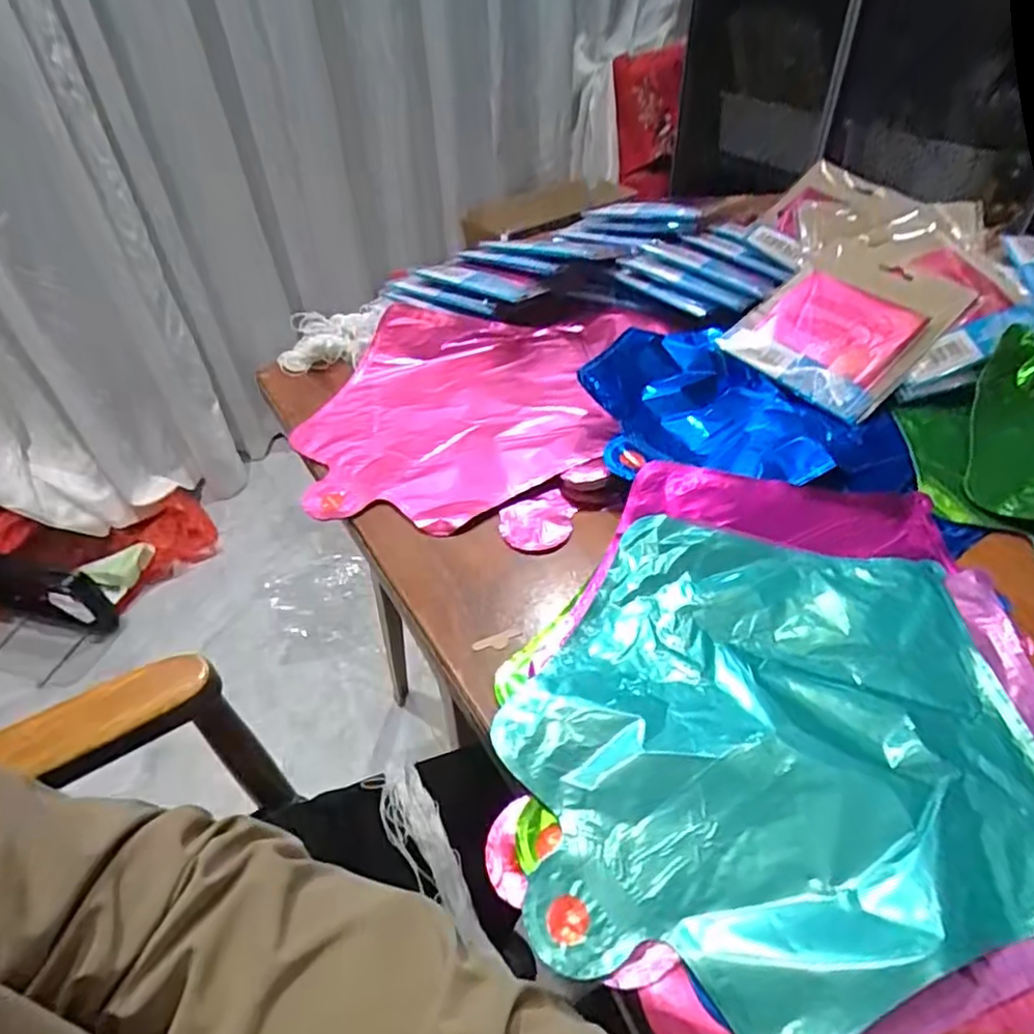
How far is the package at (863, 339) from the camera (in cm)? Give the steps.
Edges: (718, 341), (976, 296)
Actual size ≈ 19.6 cm
Size in the image = √((976 - 718)² + (341 - 296)²) = 262 px
Focal length ≈ 650 px
Depth = focal length · actual size / size in the image = 650 · 19.6 / 262 = 48.6 cm
